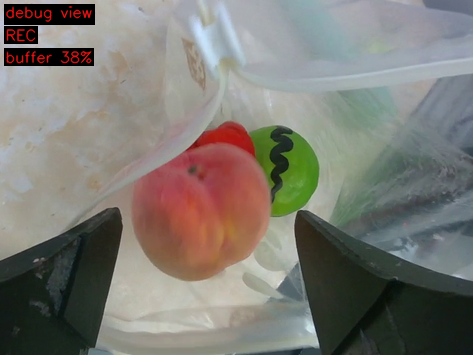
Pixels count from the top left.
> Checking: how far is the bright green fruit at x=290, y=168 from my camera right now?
256 mm
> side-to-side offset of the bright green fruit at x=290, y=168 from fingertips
68 mm to the right
